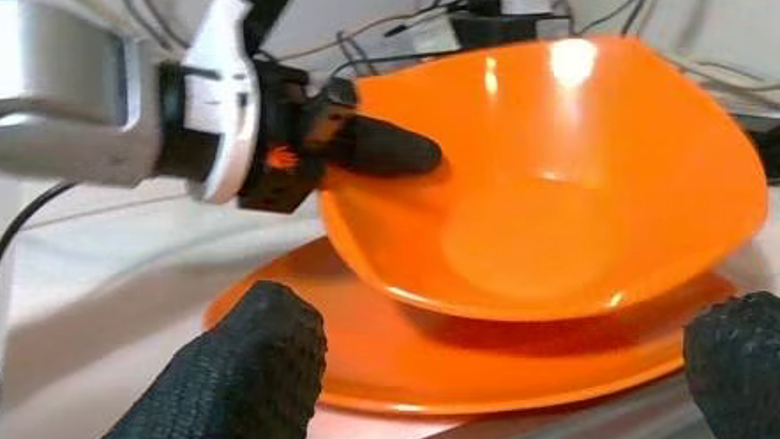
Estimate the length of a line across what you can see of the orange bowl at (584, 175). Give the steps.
True size ≈ 18.7 cm
Edges: (321, 209), (755, 154)
Apparent size = √((755 - 321)² + (209 - 154)²) = 437 px
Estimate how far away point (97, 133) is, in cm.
26.8
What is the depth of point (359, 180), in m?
0.335
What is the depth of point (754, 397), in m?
0.084
